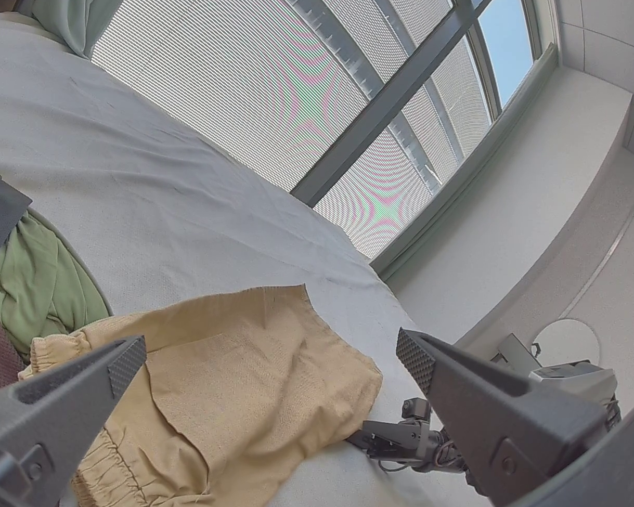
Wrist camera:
Q: Measure how far point 339,7 and point 378,147 are from each other. Answer in metres. Use a full sentence.
A: The distance of point 339,7 from point 378,147 is about 0.818 meters.
Q: What's the distance from my viewpoint to point 339,7 in metres? Use a full sentence.
A: Seen from the camera, point 339,7 lies at a depth of 0.939 meters.
Q: How far does the camera sit from point 296,237 in metres? Use a full sentence.
A: Along the camera's viewing axis, point 296,237 is 0.868 meters out.
Q: Are the camera and point 378,147 less than 3 meters apart? Return a boolean.
A: True
Q: Please determine how far apart point 174,62 and point 296,237 are. Answer in metres. Use a full sentence.
A: As the crow flies, point 174,62 to point 296,237 is 0.822 meters.
Q: At what distance from the camera does point 468,234 appear in metres? Use a full sentence.
A: The camera sees point 468,234 at a depth of 2.020 meters.
Q: Camera-to-point 384,312 range in metres? Use a full sentence.
A: The range from the camera to point 384,312 is 1.015 meters.
